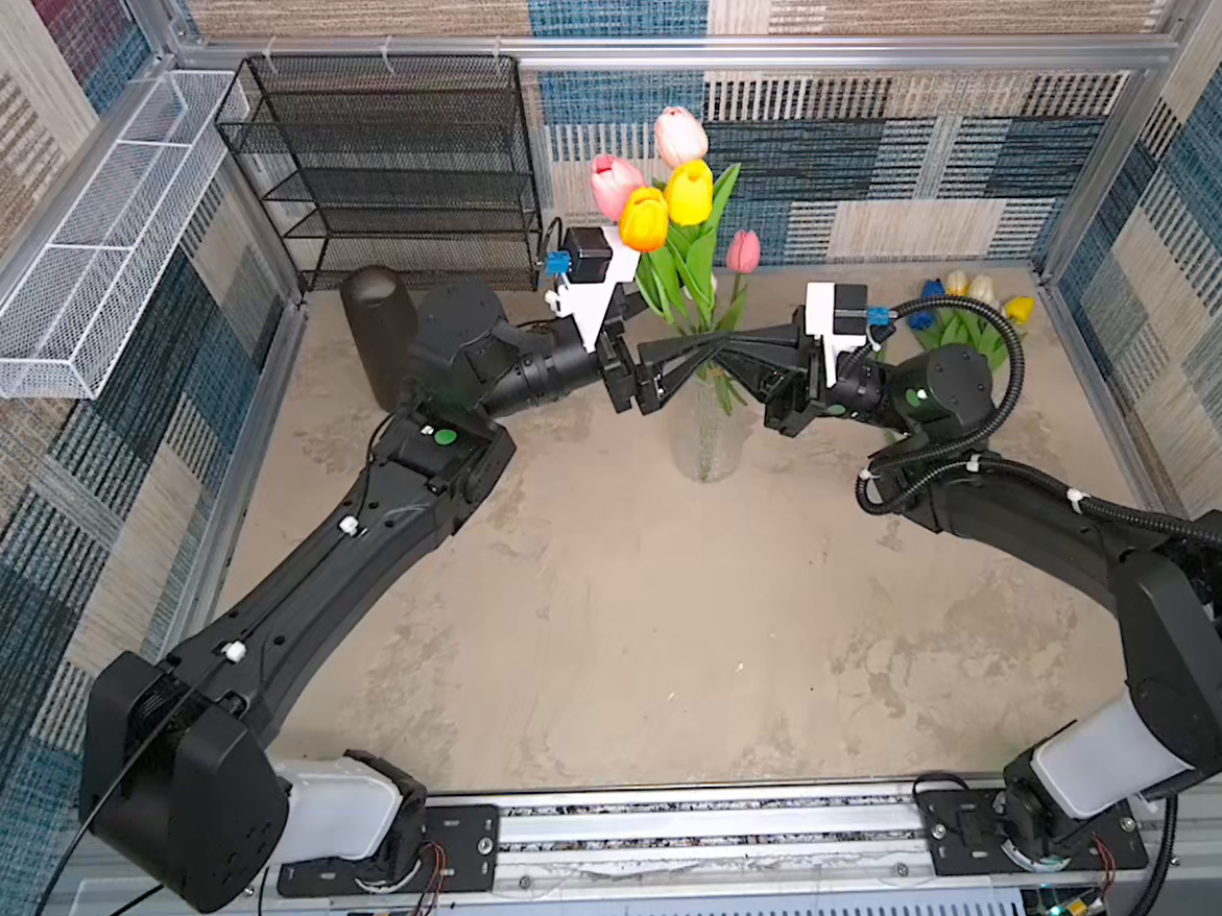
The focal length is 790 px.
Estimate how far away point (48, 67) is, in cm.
76.8
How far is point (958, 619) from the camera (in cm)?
89.4
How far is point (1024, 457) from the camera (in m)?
1.037
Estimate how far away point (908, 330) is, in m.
1.165
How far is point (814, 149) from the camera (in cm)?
112.8
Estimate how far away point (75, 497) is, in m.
0.785
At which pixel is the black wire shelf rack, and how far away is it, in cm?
(416, 168), 113.0 cm
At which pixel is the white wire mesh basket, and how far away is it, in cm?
(56, 328), 71.4 cm
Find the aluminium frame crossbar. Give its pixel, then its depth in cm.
(1147, 52), 99.2 cm
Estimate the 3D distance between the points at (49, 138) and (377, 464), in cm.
53.3
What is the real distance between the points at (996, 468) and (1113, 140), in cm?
70.0
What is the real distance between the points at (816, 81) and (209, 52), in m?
0.754
